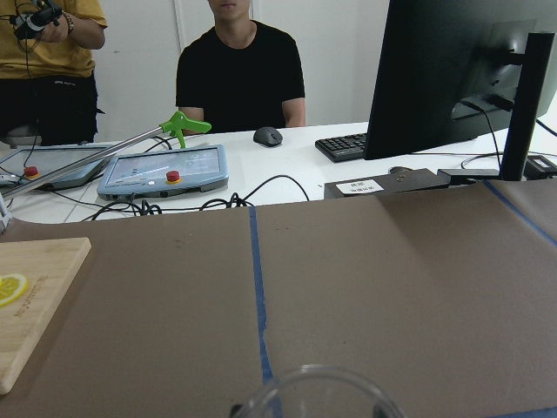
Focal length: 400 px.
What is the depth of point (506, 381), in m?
0.360
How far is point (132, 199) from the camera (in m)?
0.889
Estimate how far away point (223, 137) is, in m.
1.260
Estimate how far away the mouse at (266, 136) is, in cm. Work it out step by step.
Actual size: about 8.6 cm
Edges: (253, 136), (281, 136)
Apparent size = 281 - 253 = 28 px
Depth = focal length * actual size / apparent size = 400 * 8.6 / 28 = 122.9 cm
